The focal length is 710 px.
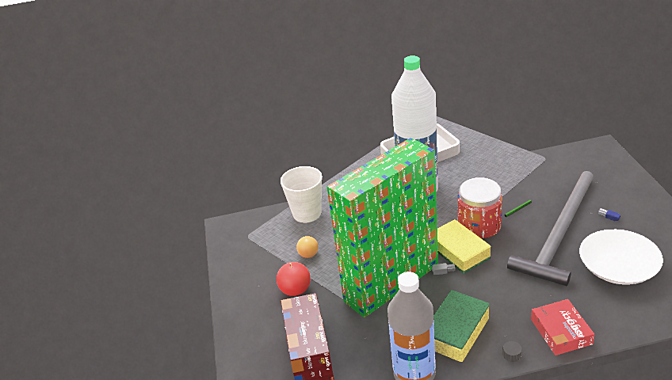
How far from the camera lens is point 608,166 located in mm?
1549

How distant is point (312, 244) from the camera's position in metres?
1.39

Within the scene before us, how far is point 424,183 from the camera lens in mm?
1221

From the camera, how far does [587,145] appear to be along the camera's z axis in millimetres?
1621

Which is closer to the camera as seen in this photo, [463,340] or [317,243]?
[463,340]

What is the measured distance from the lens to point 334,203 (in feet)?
3.79

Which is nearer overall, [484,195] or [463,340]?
[463,340]

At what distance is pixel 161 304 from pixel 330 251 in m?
1.39

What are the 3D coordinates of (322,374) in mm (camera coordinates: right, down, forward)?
(-21, 299, 1152)

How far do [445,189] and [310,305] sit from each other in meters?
0.48

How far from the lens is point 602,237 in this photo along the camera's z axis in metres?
1.34

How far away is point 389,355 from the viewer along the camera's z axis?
1.20m

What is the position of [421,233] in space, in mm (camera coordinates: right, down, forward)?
(153, 78, 1277)

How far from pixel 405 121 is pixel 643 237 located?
1.623 ft

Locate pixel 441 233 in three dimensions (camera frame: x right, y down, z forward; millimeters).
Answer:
(206, 84, 1382)

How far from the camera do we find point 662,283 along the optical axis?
1263 mm

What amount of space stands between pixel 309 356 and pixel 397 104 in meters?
0.54

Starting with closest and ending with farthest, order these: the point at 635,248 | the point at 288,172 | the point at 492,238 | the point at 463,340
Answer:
the point at 463,340, the point at 635,248, the point at 492,238, the point at 288,172

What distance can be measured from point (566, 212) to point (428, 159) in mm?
375

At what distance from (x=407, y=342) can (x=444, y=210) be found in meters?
0.47

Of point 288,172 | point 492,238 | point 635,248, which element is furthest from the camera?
point 288,172

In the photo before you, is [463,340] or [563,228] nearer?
[463,340]

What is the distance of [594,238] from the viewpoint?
1334 mm
